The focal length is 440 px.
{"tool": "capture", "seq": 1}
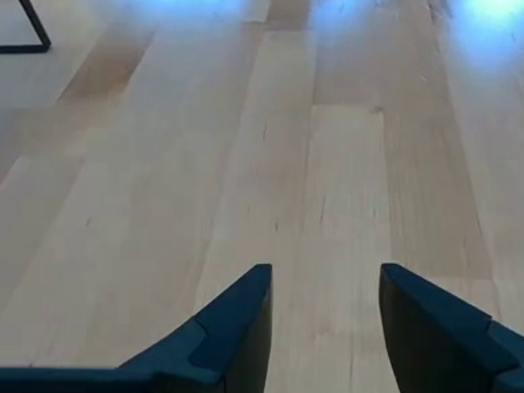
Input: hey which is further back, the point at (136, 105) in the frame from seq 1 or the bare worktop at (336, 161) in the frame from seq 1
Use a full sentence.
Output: As for the point at (136, 105) in the frame from seq 1 and the bare worktop at (336, 161) in the frame from seq 1, the farther away is the point at (136, 105) in the frame from seq 1.
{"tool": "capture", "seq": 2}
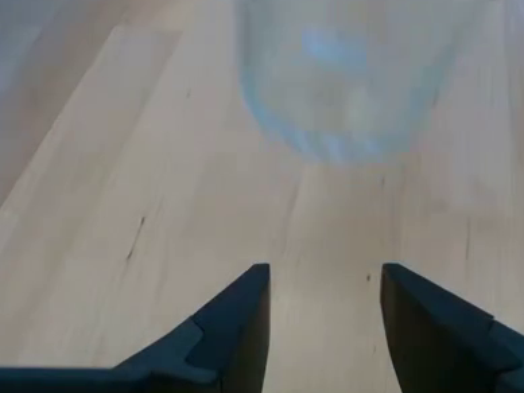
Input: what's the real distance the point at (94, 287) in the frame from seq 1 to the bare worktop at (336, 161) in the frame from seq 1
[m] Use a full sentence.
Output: The point at (94, 287) in the frame from seq 1 and the bare worktop at (336, 161) in the frame from seq 1 sit about 0.148 m from each other.
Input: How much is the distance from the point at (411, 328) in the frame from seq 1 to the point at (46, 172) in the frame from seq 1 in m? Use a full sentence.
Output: In the real scene, the point at (411, 328) in the frame from seq 1 and the point at (46, 172) in the frame from seq 1 are separated by 0.251 m, point to point.
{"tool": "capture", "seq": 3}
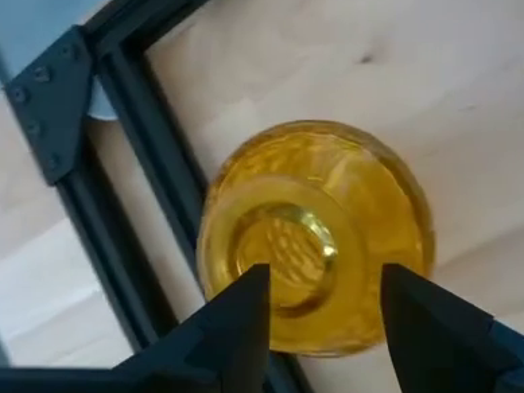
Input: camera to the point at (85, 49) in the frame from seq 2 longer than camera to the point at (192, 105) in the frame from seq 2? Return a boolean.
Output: True
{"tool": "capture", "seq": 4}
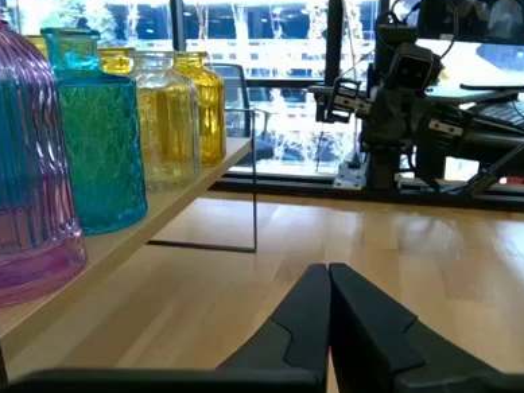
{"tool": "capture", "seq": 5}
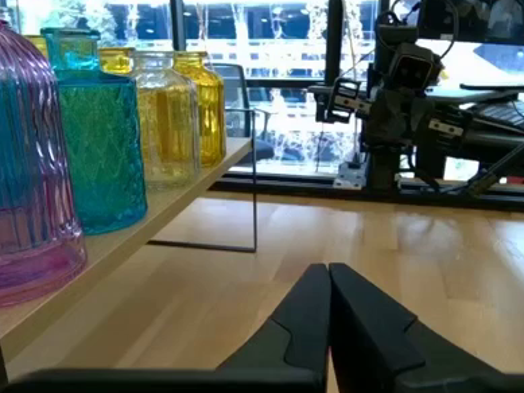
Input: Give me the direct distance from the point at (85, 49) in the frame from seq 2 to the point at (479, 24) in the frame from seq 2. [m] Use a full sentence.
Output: The distance of the point at (85, 49) in the frame from seq 2 from the point at (479, 24) in the frame from seq 2 is about 0.230 m.
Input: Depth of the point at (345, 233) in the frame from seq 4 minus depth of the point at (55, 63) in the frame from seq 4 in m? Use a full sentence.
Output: The point at (345, 233) in the frame from seq 4 sits deeper in the scene than the point at (55, 63) in the frame from seq 4, by 0.327 m.
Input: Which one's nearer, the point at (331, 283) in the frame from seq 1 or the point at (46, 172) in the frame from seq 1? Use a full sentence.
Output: Weighing the point at (331, 283) in the frame from seq 1 against the point at (46, 172) in the frame from seq 1 for camera distance, the nearer is the point at (331, 283) in the frame from seq 1.
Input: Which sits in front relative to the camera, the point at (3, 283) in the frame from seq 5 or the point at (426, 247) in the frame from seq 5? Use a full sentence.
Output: Between the point at (3, 283) in the frame from seq 5 and the point at (426, 247) in the frame from seq 5, the one that comes first in depth is the point at (3, 283) in the frame from seq 5.
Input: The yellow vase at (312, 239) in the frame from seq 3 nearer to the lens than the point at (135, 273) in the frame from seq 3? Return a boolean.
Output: True
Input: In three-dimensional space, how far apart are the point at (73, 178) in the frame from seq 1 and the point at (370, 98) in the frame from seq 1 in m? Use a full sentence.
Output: From the point at (73, 178) in the frame from seq 1 to the point at (370, 98) in the frame from seq 1 it is 0.197 m.
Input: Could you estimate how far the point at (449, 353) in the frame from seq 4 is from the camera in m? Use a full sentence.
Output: From where the picture was taken, the point at (449, 353) in the frame from seq 4 is about 0.061 m away.
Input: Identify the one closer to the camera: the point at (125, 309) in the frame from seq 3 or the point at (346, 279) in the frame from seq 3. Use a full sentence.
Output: Of the point at (125, 309) in the frame from seq 3 and the point at (346, 279) in the frame from seq 3, the camera is closer to the point at (346, 279) in the frame from seq 3.
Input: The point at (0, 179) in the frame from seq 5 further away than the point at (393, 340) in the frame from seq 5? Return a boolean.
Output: True
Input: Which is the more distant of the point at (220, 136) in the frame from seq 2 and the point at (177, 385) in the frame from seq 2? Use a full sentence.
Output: Between the point at (220, 136) in the frame from seq 2 and the point at (177, 385) in the frame from seq 2, the one lying at greater depth is the point at (220, 136) in the frame from seq 2.
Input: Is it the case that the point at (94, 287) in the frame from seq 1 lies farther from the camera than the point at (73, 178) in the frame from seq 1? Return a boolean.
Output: False
